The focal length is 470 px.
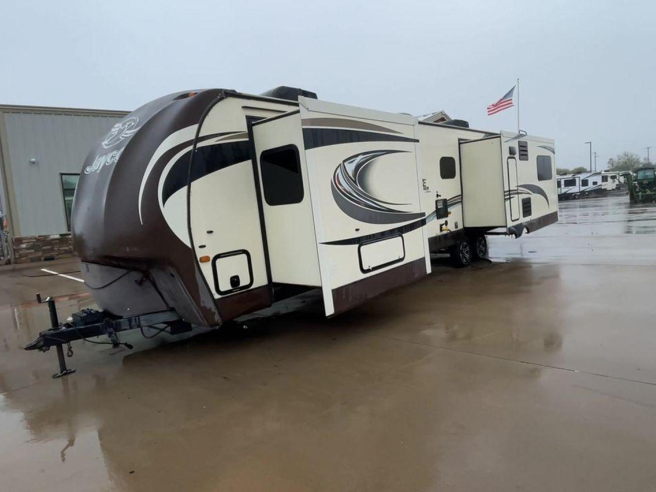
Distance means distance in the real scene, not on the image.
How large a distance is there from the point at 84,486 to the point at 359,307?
472 cm

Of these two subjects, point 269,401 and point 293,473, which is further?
point 269,401

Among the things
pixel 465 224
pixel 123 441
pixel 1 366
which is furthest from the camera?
pixel 465 224

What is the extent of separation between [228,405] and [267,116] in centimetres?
329

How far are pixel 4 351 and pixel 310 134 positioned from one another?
5.18 meters

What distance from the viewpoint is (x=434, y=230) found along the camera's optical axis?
856 cm

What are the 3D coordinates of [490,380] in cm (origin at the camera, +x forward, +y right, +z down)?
(415, 148, 122)

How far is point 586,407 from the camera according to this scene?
11.5ft

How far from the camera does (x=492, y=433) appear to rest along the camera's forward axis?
129 inches

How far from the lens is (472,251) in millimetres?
10365

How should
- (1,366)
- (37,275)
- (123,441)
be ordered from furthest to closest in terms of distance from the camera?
1. (37,275)
2. (1,366)
3. (123,441)

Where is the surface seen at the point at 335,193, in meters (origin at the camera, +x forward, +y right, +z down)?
(5.29, 0.09, -0.59)

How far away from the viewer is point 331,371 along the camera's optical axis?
4770 mm

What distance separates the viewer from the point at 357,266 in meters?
5.53

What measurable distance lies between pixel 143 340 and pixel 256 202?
2719 millimetres

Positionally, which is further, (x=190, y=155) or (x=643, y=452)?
(x=190, y=155)

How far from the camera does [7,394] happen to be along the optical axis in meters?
4.95

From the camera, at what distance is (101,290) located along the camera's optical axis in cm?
559

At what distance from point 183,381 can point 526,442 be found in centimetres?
337

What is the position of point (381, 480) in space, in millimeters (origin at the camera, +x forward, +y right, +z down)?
(2906, 335, 1468)

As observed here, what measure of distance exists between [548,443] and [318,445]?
1588mm

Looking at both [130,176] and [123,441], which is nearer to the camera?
[123,441]

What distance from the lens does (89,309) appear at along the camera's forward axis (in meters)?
5.78
